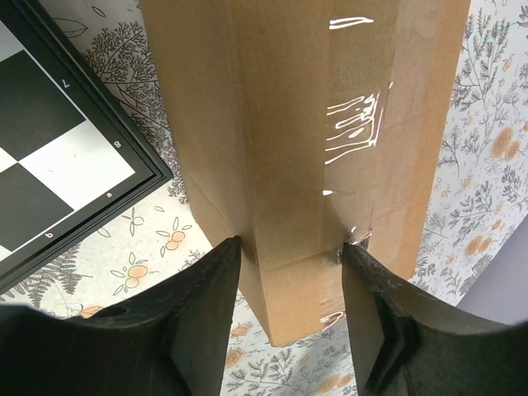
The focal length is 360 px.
How far is the box at column 307, row 82 beyond where the jaws currently end, along the gripper axis (inches)?
=> 0.4 inches
How far across, left or right, is the box at column 307, row 82 from the jaws (inches)?
=> 0.2 inches to the right
